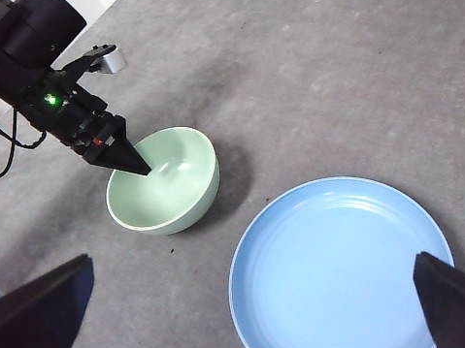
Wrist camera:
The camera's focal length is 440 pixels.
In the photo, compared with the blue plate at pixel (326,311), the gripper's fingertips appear higher.
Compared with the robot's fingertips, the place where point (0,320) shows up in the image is lower.
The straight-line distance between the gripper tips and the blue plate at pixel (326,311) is 29 cm.
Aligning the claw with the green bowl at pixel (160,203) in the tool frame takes 11 cm to the left and 16 cm down.
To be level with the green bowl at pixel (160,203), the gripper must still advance 36 cm.
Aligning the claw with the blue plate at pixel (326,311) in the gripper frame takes 6 cm to the right and 19 cm down.
